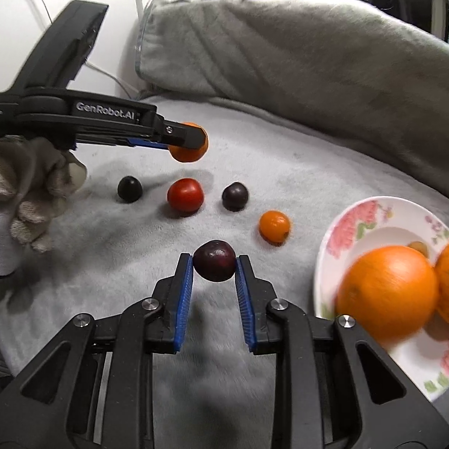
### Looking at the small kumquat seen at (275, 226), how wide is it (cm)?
2.7cm.

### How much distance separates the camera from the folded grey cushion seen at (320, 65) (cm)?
21.1cm.

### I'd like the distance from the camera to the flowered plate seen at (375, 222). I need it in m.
0.155m.

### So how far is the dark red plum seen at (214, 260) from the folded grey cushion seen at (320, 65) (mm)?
255mm.

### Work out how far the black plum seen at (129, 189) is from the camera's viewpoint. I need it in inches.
8.6in.

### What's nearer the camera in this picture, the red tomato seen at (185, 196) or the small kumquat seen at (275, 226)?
The small kumquat.

